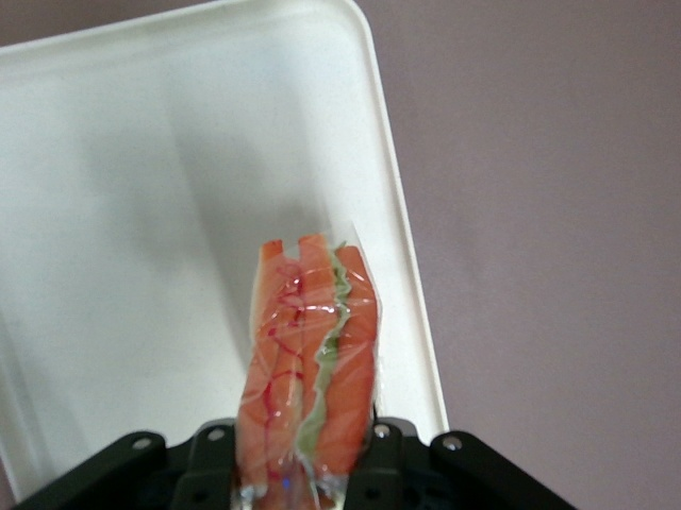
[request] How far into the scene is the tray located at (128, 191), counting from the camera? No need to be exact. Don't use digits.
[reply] nine inches
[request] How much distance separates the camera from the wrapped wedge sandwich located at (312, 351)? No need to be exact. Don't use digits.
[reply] five inches
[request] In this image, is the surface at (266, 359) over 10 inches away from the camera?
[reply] no
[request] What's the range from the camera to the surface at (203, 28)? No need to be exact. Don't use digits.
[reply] nine inches
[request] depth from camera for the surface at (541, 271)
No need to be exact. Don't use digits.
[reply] ten inches
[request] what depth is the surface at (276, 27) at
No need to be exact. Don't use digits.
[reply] nine inches
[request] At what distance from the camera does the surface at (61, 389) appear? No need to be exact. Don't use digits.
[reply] ten inches
